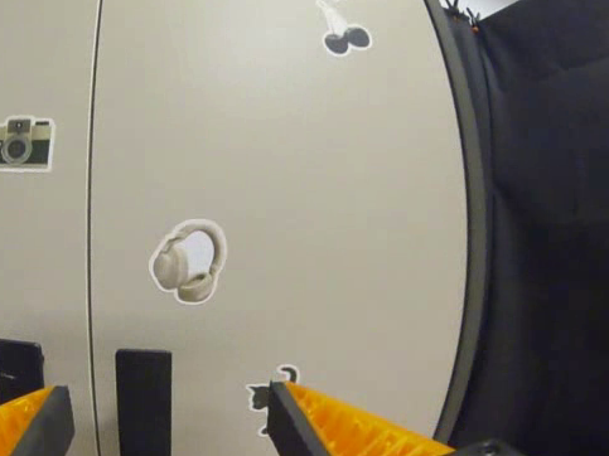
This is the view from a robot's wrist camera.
In this picture, how far from the camera is point (475,307)? 28.7 cm.
Does point (3,110) fall at a range of less than 40 cm from the camera? Yes or no? Yes.
I want to know how far point (119,199) is from the camera. 21.8 cm.
what depth is point (304,238) at 24.7 cm.
Tell me how far it is between point (304,238) and point (290,86). 11.0 cm.
How far away from the viewer does point (290,86) sit? 24.7 cm.
Estimate depth: point (303,42). 25.1 cm.
